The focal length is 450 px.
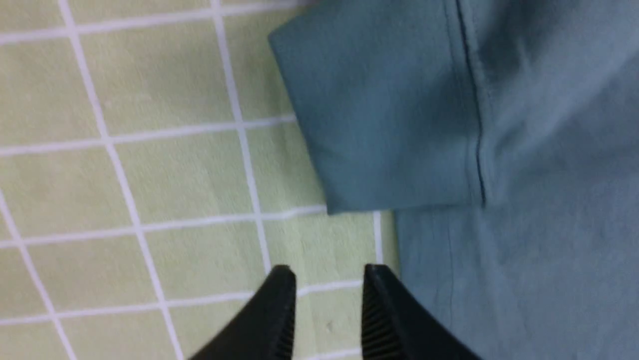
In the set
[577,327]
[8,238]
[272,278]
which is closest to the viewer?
[272,278]

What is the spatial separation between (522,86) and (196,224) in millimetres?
130

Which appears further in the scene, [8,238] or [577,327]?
[577,327]

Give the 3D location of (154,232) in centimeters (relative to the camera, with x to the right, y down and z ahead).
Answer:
(-6.5, 1.8, 17.6)

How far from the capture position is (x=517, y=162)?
17.0cm

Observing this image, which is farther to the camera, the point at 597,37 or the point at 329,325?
the point at 329,325

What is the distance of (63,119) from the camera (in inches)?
6.22

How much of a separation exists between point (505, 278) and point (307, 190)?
9.3 centimetres

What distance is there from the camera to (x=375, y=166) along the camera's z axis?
168 mm

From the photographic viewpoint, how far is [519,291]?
19.4cm

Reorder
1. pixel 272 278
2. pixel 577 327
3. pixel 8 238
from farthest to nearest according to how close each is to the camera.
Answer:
pixel 577 327 → pixel 8 238 → pixel 272 278

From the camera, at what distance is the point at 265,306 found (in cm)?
9.2

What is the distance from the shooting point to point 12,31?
0.15 m

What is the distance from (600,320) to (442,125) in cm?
12.2

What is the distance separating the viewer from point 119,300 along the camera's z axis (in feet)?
0.62

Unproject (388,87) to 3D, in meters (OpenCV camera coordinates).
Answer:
(0.023, -0.034, 0.157)

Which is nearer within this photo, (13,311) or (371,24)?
(371,24)

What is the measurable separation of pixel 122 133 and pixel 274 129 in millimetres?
54

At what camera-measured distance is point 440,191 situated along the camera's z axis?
174 mm

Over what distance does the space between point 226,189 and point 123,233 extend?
4.5 centimetres

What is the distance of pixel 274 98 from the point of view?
15.8cm

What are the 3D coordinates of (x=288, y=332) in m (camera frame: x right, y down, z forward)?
(-0.007, 0.029, 0.090)

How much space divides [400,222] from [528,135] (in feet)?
0.19
